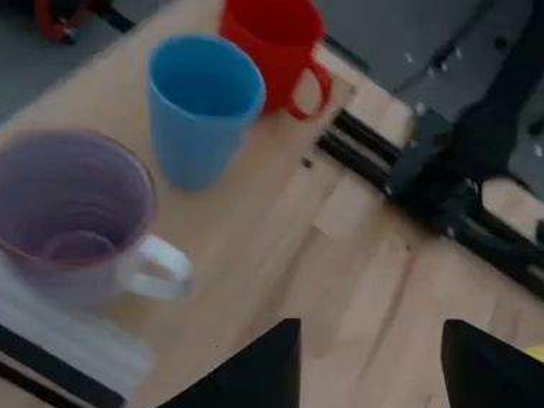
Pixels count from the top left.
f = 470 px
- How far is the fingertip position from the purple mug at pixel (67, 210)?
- 23.7 cm
